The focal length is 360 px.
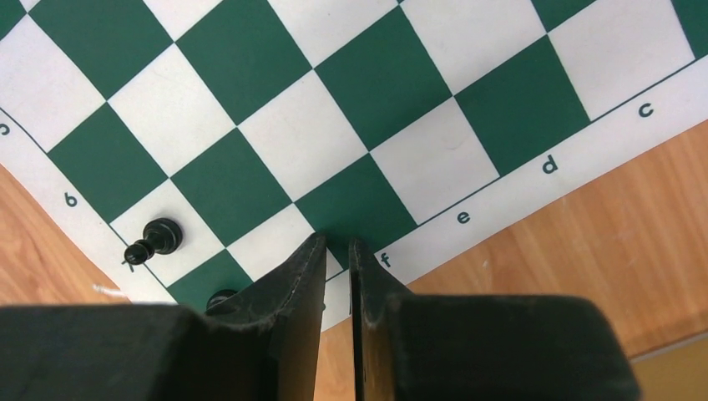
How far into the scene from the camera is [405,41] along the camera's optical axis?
4.98 inches

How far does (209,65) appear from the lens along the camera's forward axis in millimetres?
132

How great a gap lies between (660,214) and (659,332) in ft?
0.18

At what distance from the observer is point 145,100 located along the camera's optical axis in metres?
0.14

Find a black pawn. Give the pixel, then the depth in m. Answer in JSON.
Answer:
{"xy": [154, 241], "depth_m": 0.148}

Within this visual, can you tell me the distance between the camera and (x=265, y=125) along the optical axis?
138mm

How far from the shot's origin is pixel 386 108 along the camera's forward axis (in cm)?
13.4

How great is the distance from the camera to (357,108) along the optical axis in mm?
134

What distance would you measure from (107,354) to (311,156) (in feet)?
0.37

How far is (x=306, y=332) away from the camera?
9.6 cm

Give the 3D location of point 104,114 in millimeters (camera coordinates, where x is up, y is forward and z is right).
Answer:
(33, 140, -97)

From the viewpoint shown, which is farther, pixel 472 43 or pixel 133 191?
pixel 133 191

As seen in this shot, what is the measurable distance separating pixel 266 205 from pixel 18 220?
0.11 m

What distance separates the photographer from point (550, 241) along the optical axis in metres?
0.15

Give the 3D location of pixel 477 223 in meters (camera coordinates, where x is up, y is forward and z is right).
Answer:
(-0.010, 0.145, 0.052)

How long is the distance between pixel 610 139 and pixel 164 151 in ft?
0.56

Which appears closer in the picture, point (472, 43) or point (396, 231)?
point (472, 43)
